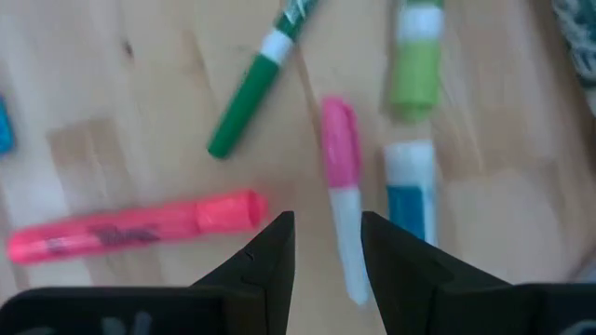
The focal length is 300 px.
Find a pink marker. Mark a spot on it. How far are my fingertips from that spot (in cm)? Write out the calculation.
Where the fingertips would meet: pixel (328, 221), depth ≈ 10.9 cm
Pink marker: pixel (340, 130), depth ≈ 11.9 cm
Ahead = object depth − fingertip depth = 11.9 − 10.9 = 1.0 cm
Right of the fingertips ≈ 0.6 cm
Down from the fingertips ≈ -3.4 cm
Total distance = √(ahead² + right² + down²) = √(1.0² + 0.6² + (-3.4)²) = 3.6 cm
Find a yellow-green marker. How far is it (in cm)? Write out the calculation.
Pixel: (419, 29)
Edge pixels: (396, 59), (438, 61)
Size in the image = √((438 − 396)² + (61 − 59)²) = 42 px
Real size ≈ 1.5 cm
Distance from the camera = focal length × real size / size in the image = 300 × 1.5 / 42 = 10.7 cm
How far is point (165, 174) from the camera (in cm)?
14.0
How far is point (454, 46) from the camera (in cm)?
12.0
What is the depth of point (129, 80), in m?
0.139
